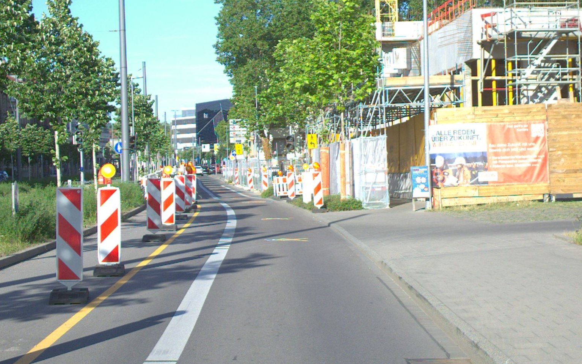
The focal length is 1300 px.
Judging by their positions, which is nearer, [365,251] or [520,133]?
[365,251]

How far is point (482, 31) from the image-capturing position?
5330cm

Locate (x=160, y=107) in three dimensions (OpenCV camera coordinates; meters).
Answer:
(-6.94, -3.95, 69.24)

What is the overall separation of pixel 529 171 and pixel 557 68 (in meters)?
18.4

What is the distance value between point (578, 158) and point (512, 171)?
74.1 inches

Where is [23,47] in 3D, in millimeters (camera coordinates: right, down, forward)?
(-5202, -2596, 25339)

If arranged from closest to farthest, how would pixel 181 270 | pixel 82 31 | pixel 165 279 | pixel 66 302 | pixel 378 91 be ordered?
pixel 66 302
pixel 165 279
pixel 181 270
pixel 82 31
pixel 378 91

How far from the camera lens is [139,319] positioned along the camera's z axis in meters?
13.3

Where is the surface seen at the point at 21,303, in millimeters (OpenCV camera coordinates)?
(-3042, 1359, 14679)

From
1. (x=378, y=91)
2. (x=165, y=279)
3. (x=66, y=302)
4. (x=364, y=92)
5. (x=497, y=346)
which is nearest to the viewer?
(x=497, y=346)

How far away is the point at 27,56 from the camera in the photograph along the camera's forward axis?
82.8 ft

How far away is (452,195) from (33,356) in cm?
2631

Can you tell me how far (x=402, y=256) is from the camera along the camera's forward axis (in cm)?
2075

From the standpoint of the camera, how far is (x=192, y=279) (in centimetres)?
1766

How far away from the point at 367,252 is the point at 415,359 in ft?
40.5

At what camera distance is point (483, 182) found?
118ft

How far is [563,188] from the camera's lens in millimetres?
36021

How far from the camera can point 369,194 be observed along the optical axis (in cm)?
4219

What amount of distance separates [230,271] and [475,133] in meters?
18.3

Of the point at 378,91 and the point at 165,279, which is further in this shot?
the point at 378,91

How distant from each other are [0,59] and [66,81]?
1123 centimetres

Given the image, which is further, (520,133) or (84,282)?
(520,133)

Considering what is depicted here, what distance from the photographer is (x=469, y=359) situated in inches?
415
